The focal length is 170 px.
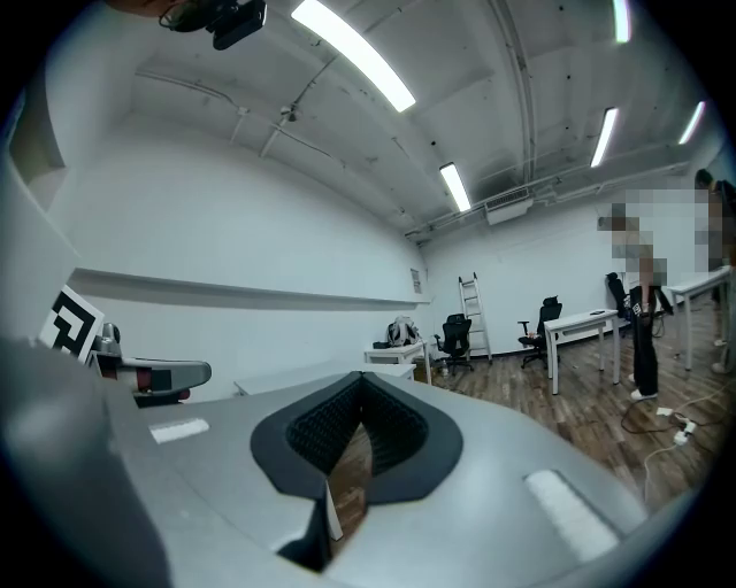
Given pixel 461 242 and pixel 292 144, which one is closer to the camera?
pixel 292 144

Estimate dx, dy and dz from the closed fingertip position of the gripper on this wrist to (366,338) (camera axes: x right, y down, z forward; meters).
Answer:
(0.014, 0.572, 2.133)

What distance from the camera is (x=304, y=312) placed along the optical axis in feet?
5.540

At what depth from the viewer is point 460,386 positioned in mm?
2022

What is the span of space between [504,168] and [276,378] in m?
4.167

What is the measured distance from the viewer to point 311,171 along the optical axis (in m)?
1.940

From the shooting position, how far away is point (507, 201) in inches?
93.52

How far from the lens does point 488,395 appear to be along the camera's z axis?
159.6cm

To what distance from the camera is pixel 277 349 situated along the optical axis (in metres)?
1.390

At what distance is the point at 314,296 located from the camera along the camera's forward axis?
5.981 ft

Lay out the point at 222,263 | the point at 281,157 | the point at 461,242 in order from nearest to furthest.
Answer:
the point at 222,263 → the point at 281,157 → the point at 461,242

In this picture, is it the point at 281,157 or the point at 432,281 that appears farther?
the point at 432,281

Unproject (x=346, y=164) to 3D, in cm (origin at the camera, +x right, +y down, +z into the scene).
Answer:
(-23.1, -154.6, 183.6)

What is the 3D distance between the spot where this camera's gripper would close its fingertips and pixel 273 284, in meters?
1.500

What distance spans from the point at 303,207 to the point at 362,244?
3.213ft

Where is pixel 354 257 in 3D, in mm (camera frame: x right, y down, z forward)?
(-144, -439, 2252)

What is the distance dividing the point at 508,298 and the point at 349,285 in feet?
10.059

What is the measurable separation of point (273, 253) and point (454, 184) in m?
2.364

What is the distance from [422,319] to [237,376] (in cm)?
321.4

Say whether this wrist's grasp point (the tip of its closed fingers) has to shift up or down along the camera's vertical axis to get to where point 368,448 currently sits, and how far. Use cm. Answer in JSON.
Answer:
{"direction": "down", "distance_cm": 125.8}

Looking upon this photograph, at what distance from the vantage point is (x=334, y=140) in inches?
66.40

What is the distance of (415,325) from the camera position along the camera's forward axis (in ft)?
10.746

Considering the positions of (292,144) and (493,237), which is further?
(493,237)

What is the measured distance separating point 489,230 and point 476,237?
311mm

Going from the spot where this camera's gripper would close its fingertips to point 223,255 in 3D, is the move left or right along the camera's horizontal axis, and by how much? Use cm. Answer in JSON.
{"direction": "left", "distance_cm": 109.5}

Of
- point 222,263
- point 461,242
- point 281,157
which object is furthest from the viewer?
point 461,242

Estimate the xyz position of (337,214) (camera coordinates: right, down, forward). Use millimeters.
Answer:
(-383, -1047, 2223)
